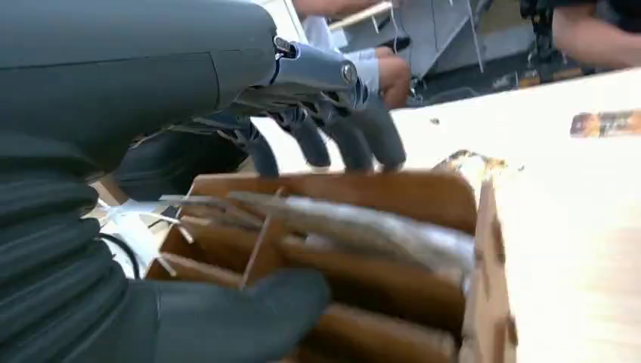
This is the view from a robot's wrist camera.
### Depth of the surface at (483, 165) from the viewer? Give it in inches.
around 13.0 in

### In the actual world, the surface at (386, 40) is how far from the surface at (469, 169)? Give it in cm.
around 213.8 cm

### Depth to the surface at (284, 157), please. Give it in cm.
around 46.6 cm

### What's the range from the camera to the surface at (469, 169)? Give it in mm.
around 335 mm

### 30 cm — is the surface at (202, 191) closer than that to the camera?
yes

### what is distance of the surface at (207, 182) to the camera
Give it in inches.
around 8.8 in

